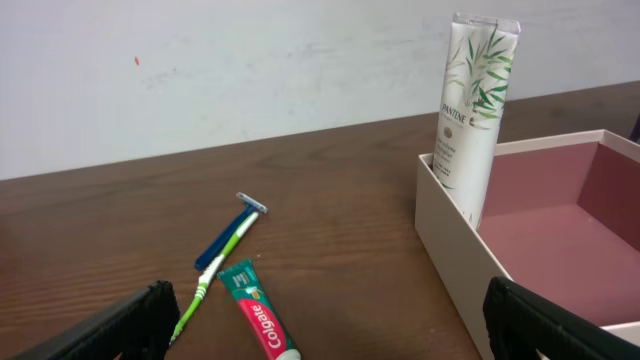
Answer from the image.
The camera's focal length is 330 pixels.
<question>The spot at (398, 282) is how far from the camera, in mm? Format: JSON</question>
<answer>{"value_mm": 304}</answer>
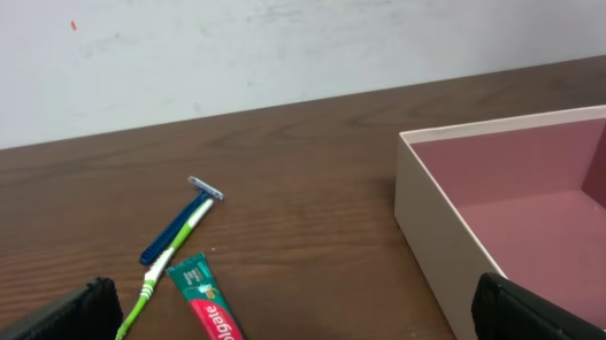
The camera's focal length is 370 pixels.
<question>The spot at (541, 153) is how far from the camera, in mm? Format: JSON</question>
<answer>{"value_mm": 345}</answer>
